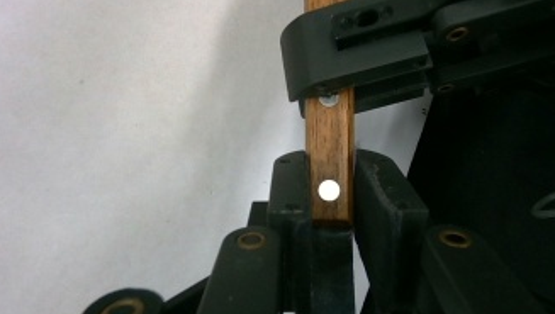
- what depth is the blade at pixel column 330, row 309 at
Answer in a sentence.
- Measured from the camera, the blade at pixel column 330, row 309 is 3 in away.
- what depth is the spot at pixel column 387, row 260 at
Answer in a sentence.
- Measured from the camera, the spot at pixel column 387, row 260 is 3 in away.
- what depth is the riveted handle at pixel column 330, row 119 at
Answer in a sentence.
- Measured from the camera, the riveted handle at pixel column 330, row 119 is 4 in away.
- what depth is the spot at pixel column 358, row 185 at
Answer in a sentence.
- Measured from the camera, the spot at pixel column 358, row 185 is 3 in away.
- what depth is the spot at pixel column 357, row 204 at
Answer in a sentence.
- Measured from the camera, the spot at pixel column 357, row 204 is 4 in away.
